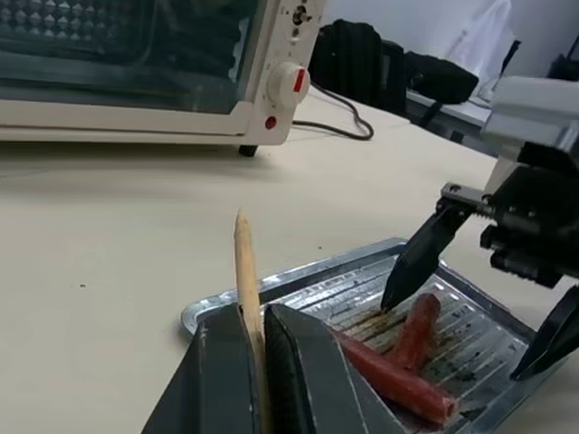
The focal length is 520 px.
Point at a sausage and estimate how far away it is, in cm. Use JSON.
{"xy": [416, 342], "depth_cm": 27.5}
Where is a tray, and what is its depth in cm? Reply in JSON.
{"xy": [483, 342], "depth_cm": 31.2}
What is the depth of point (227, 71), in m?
0.437
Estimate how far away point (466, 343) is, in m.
0.306
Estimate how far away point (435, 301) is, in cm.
30.9
